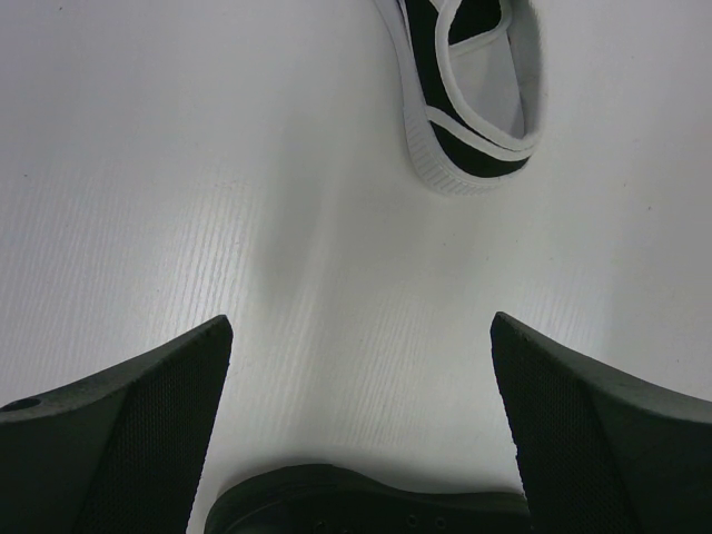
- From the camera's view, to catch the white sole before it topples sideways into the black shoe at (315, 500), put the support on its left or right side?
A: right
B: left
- B
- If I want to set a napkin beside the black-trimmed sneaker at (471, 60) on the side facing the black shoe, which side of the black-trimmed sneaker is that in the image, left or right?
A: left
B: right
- A
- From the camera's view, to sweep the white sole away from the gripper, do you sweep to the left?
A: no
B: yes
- A
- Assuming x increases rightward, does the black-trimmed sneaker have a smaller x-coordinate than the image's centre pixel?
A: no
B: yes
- A
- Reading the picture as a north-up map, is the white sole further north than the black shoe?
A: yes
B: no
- A
